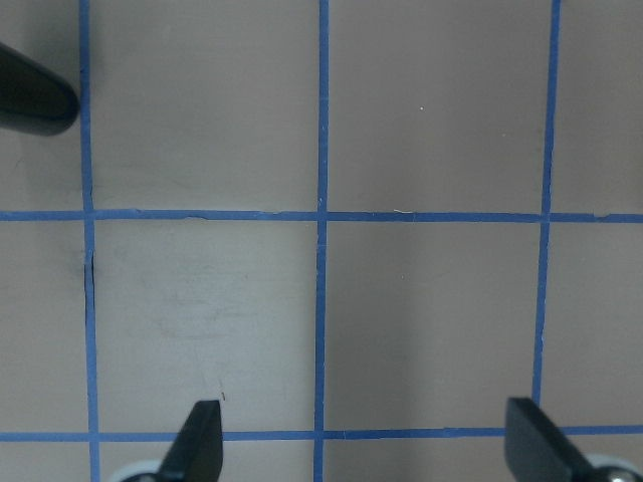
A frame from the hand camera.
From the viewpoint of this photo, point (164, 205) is 0.481 metres away.
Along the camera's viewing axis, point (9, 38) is 0.462 metres out.
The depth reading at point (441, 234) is 0.496 metres.
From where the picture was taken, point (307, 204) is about 0.487 metres away.
